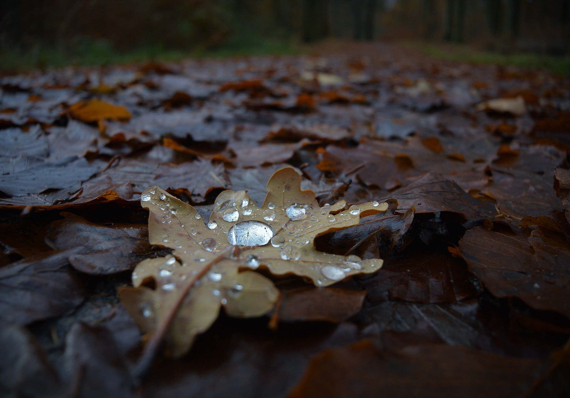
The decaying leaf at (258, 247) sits 111mm from the camera.
